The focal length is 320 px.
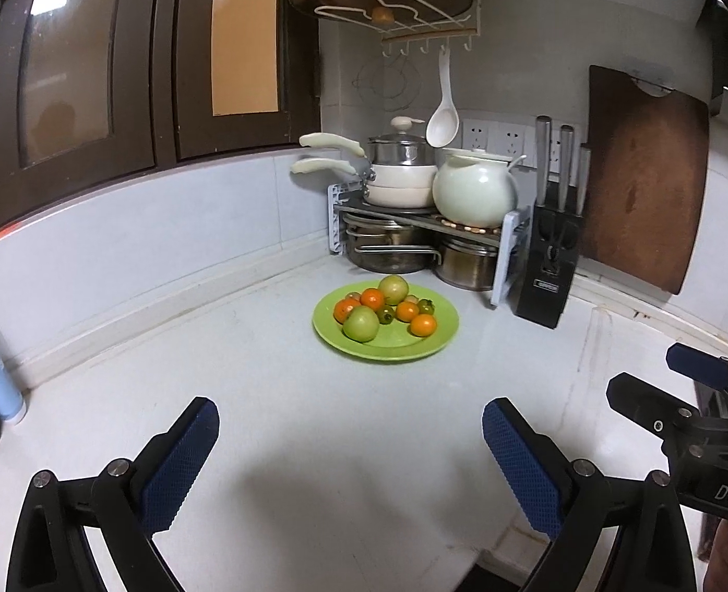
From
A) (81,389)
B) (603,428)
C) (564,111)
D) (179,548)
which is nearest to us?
(179,548)

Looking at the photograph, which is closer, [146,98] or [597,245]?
[146,98]

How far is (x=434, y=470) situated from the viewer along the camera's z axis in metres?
0.268

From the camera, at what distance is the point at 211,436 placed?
9.7 cm

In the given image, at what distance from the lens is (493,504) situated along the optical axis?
0.229 meters

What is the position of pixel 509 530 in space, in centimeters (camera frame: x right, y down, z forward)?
(12.9, 20.1, 20.3)

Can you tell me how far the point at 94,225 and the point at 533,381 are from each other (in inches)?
26.75

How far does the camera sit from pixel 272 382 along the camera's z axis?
37.6 cm

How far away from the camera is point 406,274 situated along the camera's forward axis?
25.98 inches

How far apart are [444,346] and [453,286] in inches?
8.01

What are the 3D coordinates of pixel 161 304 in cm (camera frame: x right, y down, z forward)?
(-35.1, 1.2, 47.8)

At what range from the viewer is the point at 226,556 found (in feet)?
0.587

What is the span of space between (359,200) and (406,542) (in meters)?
0.631

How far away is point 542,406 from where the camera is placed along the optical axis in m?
0.332

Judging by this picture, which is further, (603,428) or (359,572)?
(603,428)

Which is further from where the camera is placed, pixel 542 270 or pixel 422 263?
pixel 422 263

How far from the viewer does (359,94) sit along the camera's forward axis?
0.631 m

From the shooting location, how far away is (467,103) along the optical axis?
1.959ft

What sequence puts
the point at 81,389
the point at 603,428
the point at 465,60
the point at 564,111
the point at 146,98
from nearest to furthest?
the point at 603,428 < the point at 81,389 < the point at 146,98 < the point at 564,111 < the point at 465,60

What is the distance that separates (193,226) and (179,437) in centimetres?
51.4

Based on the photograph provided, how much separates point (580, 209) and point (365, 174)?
1.414 ft

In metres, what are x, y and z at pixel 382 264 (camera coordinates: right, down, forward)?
(0.039, -0.065, 0.656)

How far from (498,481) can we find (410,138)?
594mm
